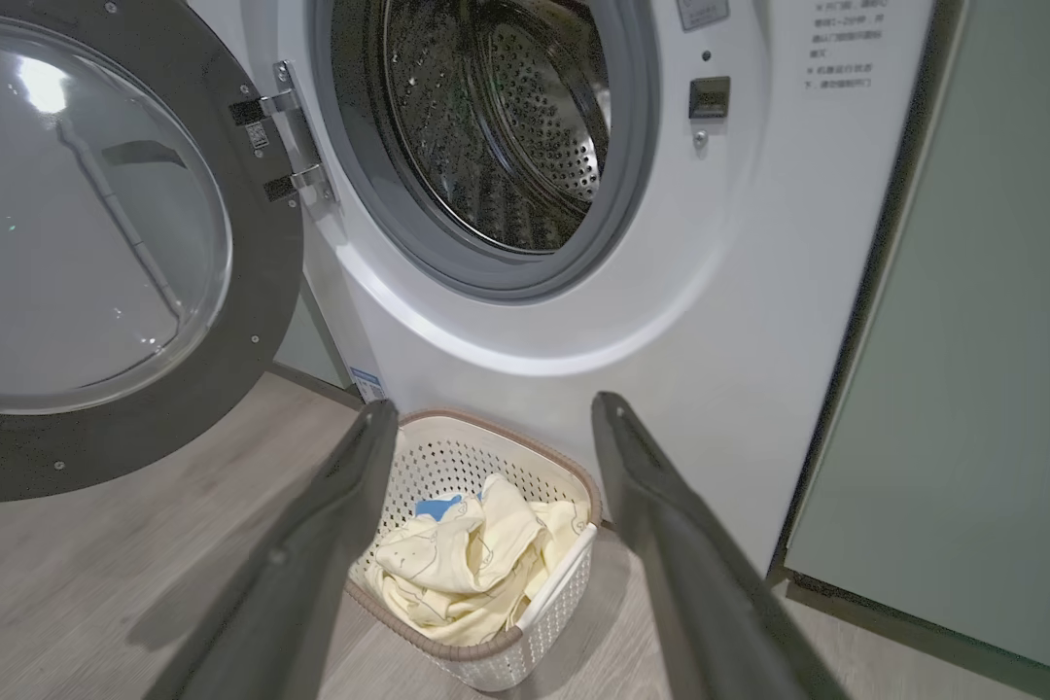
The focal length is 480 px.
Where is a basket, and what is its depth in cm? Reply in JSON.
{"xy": [456, 448], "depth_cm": 63.1}
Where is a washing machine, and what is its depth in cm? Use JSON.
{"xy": [210, 137], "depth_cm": 41.8}
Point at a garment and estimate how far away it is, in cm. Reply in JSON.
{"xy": [461, 570], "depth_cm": 41.3}
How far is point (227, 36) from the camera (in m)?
0.44
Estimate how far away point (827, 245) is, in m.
0.27
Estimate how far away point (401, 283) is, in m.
0.55
